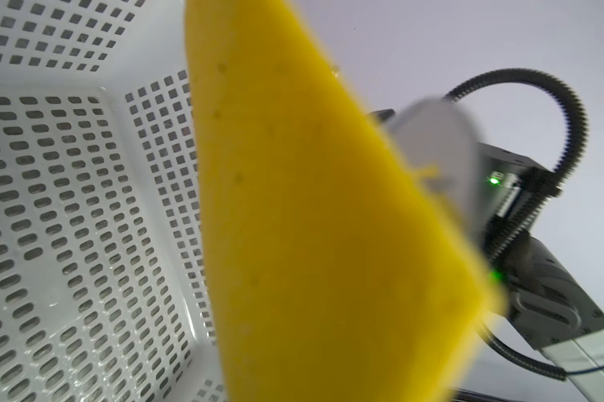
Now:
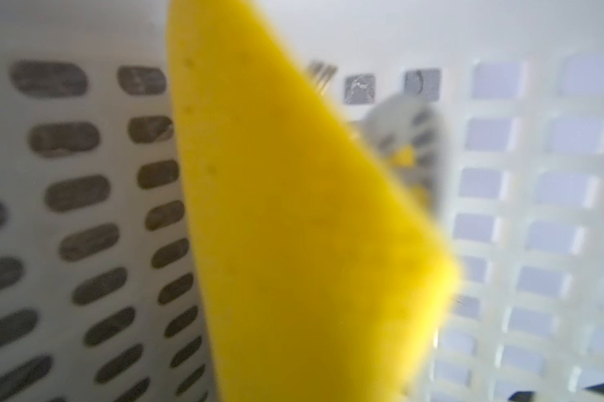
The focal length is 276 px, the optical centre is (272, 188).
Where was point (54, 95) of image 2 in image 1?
[39, 128]
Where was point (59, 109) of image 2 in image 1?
[40, 131]
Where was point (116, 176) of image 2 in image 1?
[57, 150]
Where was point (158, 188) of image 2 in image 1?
[71, 156]
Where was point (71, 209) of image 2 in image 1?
[44, 157]
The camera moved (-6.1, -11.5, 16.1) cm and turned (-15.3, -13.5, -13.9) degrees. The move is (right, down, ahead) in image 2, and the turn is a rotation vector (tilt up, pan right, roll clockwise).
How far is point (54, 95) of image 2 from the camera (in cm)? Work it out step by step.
Match in image 1: (39, 128)
Lens distortion: small
Without the rotation = (39, 128) rotated by (15.3, 13.5, 13.9) degrees = (142, 13)
Shift in x = 142 - 54 = 88 px
Pixels from centre = 142 - 272 = -130 px
Depth = (focal length × move right - pixels from centre × move ahead) / shift = (276 × (-6.1) - (-130) × 16.1) / 88 = (-1683.6 - (-2093)) / 88 = 409.4 / 88 = 4.7 cm
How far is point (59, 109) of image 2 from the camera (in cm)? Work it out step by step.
Match in image 1: (40, 131)
Lens distortion: small
Without the rotation = (40, 131) rotated by (15.3, 13.5, 13.9) degrees = (142, 17)
Shift in y = 17 - 109 = -92 px
Pixels from centre = 17 - 188 = -171 px
Depth = (focal length × move down - pixels from centre × move ahead) / shift = (276 × (-11.5) - (-171) × 16.1) / (-92) = (-3174 - (-2753.1)) / (-92) = -420.9 / (-92) = 4.6 cm
